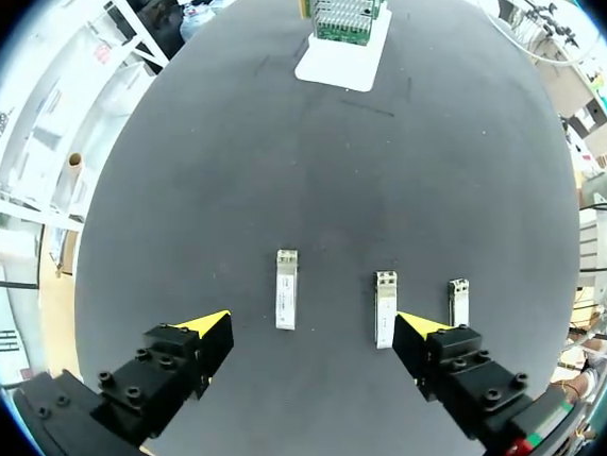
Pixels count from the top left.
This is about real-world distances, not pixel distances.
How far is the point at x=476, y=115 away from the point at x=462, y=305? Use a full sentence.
A straight line from the point at x=476, y=115 to the point at x=462, y=305 would be 20.5 centimeters long.
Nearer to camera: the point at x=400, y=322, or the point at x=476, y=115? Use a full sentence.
Out of the point at x=400, y=322 and the point at x=476, y=115, closest to the camera is the point at x=400, y=322.
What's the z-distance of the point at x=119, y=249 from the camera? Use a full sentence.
From the viewpoint of this photo, the point at x=119, y=249 is 18.2 centimeters away.
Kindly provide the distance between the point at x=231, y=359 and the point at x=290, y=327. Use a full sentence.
The Euclidean distance from the point at x=231, y=359 to the point at x=290, y=327 measures 6.1 centimeters.
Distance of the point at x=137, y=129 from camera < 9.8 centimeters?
No
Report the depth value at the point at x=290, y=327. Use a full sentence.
The point at x=290, y=327 has a depth from the camera of 14.9 centimeters.
